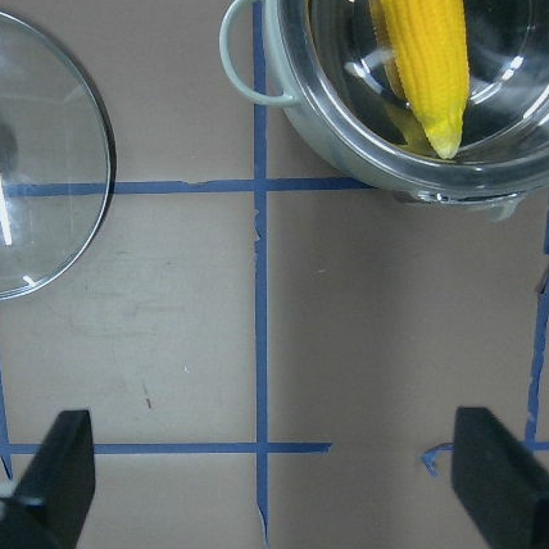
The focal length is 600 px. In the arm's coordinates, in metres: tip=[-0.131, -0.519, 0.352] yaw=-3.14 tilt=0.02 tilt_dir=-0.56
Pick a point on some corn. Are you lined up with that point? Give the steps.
Corn: at (422, 50)
Where the gripper would land: (258, 243)
Offset right in the image ≈ 0.103 m
Offset up in the image ≈ 0.136 m
Image right, in the arm's axes = (cos(yaw), sin(yaw)) = (cos(-3.14), sin(-3.14)) = (-1.000, -0.002)
Image up, in the arm's axes = (-sin(yaw), cos(yaw)) = (0.002, -1.000)
Move = offset right × image right + offset up × image up = 0.103 × (-1.000, -0.002) + 0.136 × (0.002, -1.000) = (-0.103, -0.136) m
Goal = tip + move = (-0.131, -0.519) + (-0.103, -0.136) = (-0.234, -0.655) m
Distance to move = √((-0.103)² + (-0.136)²) = 0.171 m
Lined up (within 0.02 m)? 0.171 ≥ 0.02, so no
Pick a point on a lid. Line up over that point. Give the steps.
Lid: at (27, 217)
Where the gripper would land: (258, 243)
Offset right in the image ≈ -0.193 m
Offset up in the image ≈ 0.024 m
Image right, in the arm's axes = (cos(yaw), sin(yaw)) = (cos(-3.14), sin(-3.14)) = (-1.000, -0.002)
Image up, in the arm's axes = (-sin(yaw), cos(yaw)) = (0.002, -1.000)
Move = offset right × image right + offset up × image up = -0.193 × (-1.000, -0.002) + 0.024 × (0.002, -1.000) = (0.193, -0.024) m
Goal = tip + move = (-0.131, -0.519) + (0.193, -0.024) = (0.062, -0.543) m
Distance to move = √(0.193² + (-0.024)²) = 0.194 m
Lined up before the move (within 0.02 m)? 0.194 ≥ 0.02, so no
